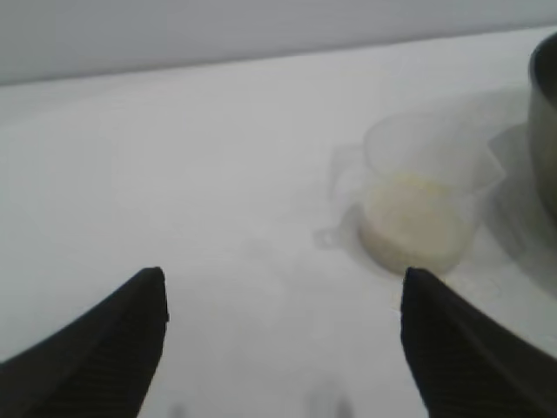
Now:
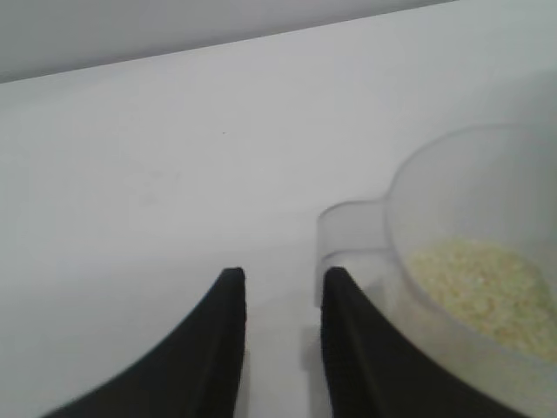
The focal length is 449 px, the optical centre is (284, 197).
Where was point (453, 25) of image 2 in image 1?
[420, 70]
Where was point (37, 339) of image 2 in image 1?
[149, 243]
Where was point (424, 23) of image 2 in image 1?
[399, 67]
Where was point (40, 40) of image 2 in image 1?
[123, 62]
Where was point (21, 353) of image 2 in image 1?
[140, 250]
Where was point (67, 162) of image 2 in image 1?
[150, 146]
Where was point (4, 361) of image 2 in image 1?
[131, 253]
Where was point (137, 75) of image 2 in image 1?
[192, 91]
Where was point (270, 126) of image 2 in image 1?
[288, 131]
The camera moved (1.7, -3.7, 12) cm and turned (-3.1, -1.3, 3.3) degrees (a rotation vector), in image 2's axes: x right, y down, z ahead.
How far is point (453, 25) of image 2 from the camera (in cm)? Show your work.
Same point in image 1: (420, 70)
Lens distortion: small
Corrected for the turn = (420, 70) rotated by (3.1, 1.3, -3.3) degrees = (425, 34)
Disparity in x = 425 − 453 = -28 px
Pixels from centre = 425 − 284 = 141 px
Depth = (focal length × move right − pixels from centre × move ahead) / disparity = (449 × 1.7 − 141 × 12) / (-28) = (763.3 − 1692) / (-28) = -928.7 / (-28) = 33.2 cm
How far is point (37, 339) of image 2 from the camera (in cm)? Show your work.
Same point in image 1: (149, 243)
Lens distortion: small
Corrected for the turn = (149, 243) rotated by (3.1, 1.3, -3.3) degrees = (163, 226)
Disparity in x = 163 − 37 = 126 px
Pixels from centre = 163 − 284 = -121 px
Depth = (focal length × move right − pixels from centre × move ahead) / disparity = (449 × 1.7 − (-121) × 12) / 126 = (763.3 − (-1452)) / 126 = 2215.3 / 126 = 17.6 cm
